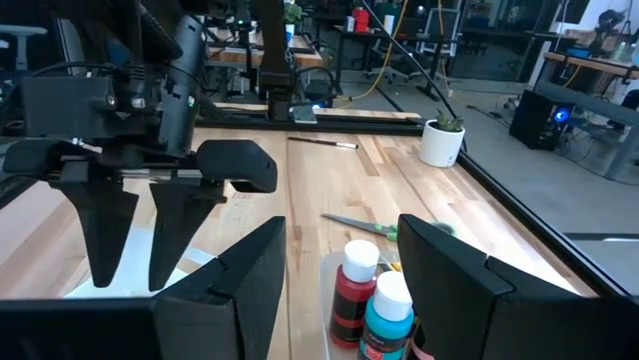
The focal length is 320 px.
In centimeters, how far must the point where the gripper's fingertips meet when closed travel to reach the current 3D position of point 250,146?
10.8

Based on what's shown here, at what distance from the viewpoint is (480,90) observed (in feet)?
16.347

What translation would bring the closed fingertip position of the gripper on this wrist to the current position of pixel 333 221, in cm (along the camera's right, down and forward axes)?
(1.1, 4.2, 34.5)

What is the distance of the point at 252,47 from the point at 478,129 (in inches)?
112.67

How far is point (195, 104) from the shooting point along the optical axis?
0.803ft

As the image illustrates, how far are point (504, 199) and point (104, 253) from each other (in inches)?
21.66

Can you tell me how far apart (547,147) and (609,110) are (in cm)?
58.3

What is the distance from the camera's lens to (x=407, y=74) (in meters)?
5.116

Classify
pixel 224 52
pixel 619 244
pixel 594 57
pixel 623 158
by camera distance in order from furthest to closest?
pixel 594 57 > pixel 623 158 > pixel 619 244 > pixel 224 52

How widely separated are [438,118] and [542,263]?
32.8 cm

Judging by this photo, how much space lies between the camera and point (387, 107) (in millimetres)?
3704

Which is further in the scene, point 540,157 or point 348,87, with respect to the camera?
point 348,87

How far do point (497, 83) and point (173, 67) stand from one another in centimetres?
558.3

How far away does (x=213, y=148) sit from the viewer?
0.644 feet

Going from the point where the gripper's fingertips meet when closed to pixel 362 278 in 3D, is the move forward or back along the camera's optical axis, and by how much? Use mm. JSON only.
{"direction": "forward", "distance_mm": 134}

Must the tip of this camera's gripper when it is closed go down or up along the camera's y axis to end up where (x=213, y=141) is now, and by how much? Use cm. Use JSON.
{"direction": "up", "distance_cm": 4.1}

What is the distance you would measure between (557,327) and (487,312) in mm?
16

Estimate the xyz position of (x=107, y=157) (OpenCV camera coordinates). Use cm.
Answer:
(-14.1, -1.4, 21.5)

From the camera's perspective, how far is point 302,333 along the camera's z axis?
11.81 inches

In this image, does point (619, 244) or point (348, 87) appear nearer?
point (619, 244)

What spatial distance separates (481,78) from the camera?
4.893 meters

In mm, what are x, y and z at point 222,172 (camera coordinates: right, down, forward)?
(-57, -3, 193)

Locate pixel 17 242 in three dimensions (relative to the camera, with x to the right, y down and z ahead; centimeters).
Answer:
(-34.3, 7.3, 36.6)

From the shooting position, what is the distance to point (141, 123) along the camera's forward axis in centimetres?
19.3

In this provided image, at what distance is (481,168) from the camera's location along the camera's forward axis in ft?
2.018

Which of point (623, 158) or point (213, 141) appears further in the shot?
point (623, 158)

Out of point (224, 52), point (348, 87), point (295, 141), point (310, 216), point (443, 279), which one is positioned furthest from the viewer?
point (348, 87)
